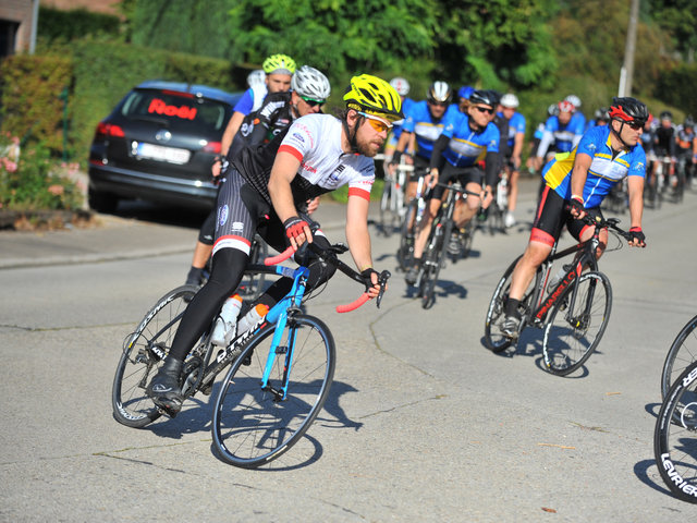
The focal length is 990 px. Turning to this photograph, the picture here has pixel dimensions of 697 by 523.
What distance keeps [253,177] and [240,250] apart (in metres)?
0.50

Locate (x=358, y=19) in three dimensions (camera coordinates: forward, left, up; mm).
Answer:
(21234, -223, 5212)

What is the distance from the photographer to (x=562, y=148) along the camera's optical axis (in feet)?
50.8

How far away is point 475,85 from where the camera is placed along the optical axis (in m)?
28.7

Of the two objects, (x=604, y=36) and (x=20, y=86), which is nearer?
(x=20, y=86)

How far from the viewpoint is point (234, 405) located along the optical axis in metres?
5.10

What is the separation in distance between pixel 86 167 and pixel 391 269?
7.62 meters

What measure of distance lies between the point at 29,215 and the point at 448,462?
8414 millimetres

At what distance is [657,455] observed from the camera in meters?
4.70

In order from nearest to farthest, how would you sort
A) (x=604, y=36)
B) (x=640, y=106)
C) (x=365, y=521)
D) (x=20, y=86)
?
(x=365, y=521) → (x=640, y=106) → (x=20, y=86) → (x=604, y=36)

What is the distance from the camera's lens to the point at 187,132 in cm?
1247

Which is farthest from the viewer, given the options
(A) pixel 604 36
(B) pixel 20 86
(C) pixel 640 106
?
(A) pixel 604 36

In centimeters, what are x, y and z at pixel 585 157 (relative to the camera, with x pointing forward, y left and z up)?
(710, -171, 75)

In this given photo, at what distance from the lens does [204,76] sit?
24943 millimetres

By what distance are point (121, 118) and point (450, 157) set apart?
195 inches

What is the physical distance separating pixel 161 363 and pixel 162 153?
7.50 metres

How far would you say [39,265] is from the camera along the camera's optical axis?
10.2 m

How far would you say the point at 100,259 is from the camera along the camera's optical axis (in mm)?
10791

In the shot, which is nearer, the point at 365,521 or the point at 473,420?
the point at 365,521

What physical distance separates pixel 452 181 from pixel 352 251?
5.06 meters

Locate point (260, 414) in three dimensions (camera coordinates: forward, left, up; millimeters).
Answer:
(5294, 469, -819)

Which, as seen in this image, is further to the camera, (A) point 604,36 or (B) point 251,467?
(A) point 604,36

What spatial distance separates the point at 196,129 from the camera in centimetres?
1254
